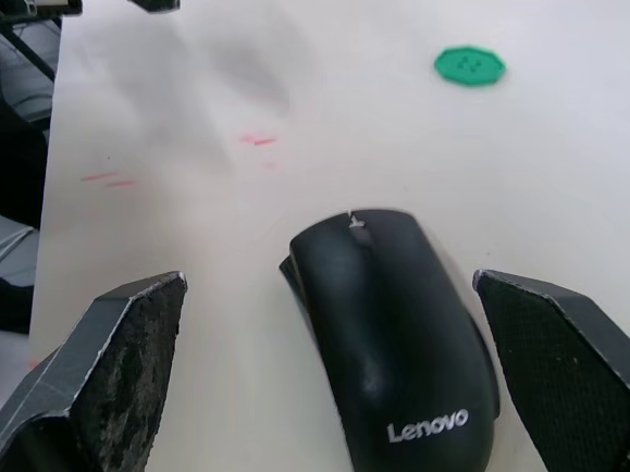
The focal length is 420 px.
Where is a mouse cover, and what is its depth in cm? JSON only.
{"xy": [394, 364], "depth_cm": 14.5}
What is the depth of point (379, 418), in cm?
13.9
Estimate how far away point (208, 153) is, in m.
0.255
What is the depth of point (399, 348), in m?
0.147
